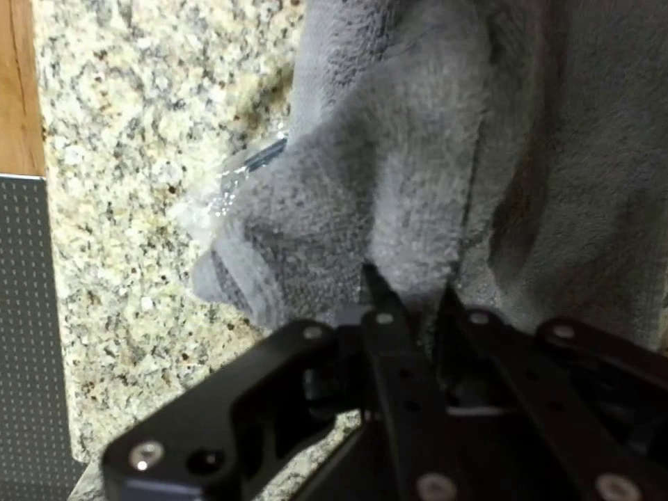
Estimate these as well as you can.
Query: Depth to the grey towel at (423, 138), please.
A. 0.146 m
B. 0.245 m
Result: A
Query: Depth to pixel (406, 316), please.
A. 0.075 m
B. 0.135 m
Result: B
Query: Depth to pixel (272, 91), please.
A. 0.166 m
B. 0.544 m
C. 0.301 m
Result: C
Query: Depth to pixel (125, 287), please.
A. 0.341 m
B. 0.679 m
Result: A
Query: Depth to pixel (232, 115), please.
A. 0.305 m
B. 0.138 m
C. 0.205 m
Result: A
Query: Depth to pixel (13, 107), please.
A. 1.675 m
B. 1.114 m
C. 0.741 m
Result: B
